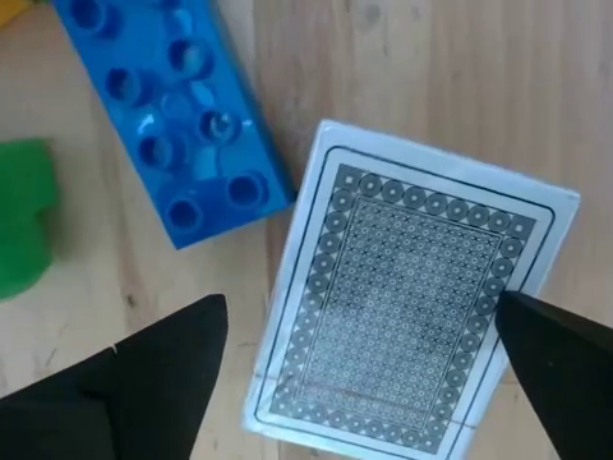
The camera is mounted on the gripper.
From the camera's view, the space between the patterned card at (428, 230) and the blue brick at (150, 44) lies on which side of the blue brick at (150, 44), right or left?
Options: left | right
right
Trimming the image upward from its lower edge, which of the blue brick at (150, 44) or the patterned card at (428, 230) is the last to be trimmed off?
Options: the patterned card | the blue brick
the blue brick
If the patterned card at (428, 230) is going to bump into the blue brick at (150, 44) by moving sideways, it has to move which way in the picture, right or left?
Options: right | left
left
With pixel rows counted downward from the top edge, which has the larger row number, the patterned card at (428, 230) or the blue brick at (150, 44)?
Options: the patterned card | the blue brick
the patterned card
